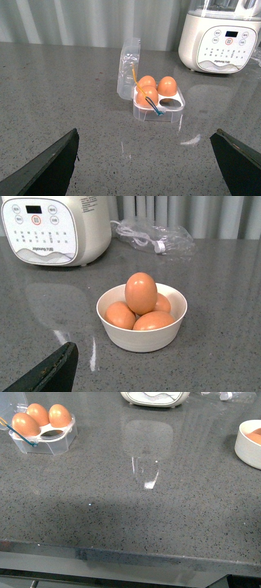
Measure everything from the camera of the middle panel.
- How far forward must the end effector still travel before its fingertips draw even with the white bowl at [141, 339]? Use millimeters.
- 131 mm
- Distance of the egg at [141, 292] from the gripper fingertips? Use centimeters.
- 18.5 cm
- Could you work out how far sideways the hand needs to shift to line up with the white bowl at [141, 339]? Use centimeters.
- 1.6 cm to the left
